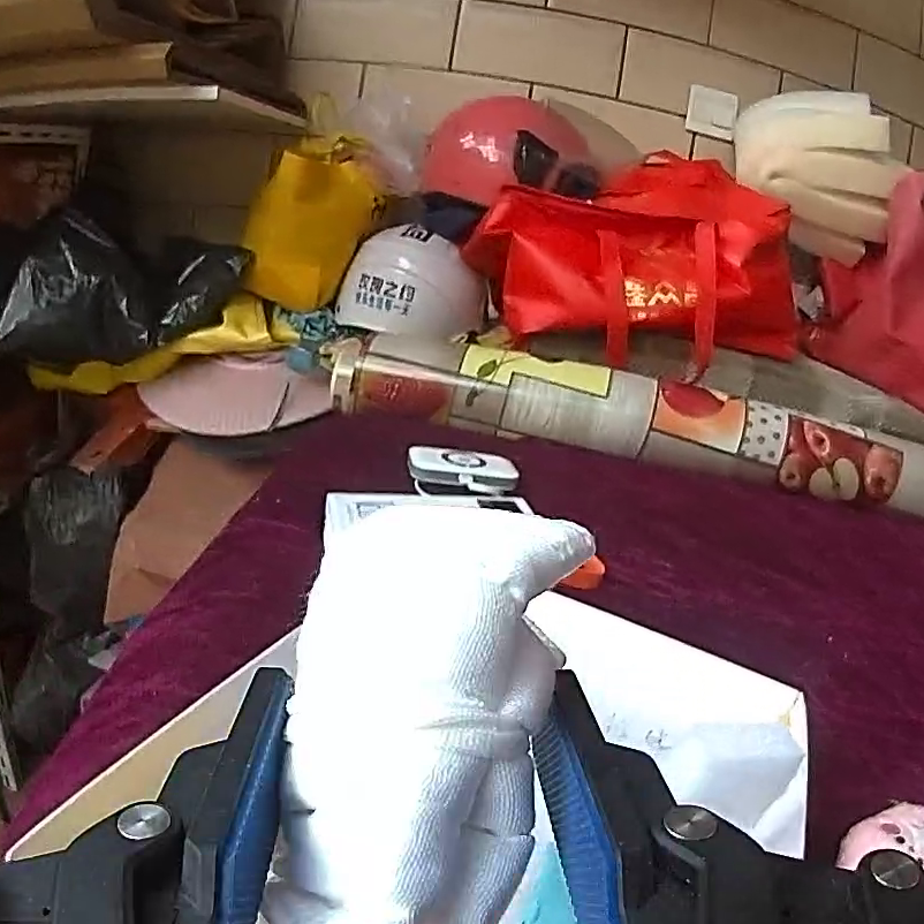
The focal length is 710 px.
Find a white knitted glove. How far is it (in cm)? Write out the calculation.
Location: (423, 684)
Endpoints: (288, 724), (532, 776)
Span in the image = sqrt((532 - 288)^2 + (776 - 724)^2) = 249 px
True span: about 3.6 cm
Depth = focal length * true span / span in the image = 710 * 3.6 / 249 = 10.3 cm
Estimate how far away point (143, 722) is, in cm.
31.6
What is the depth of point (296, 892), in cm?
8.8
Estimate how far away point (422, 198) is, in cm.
93.1
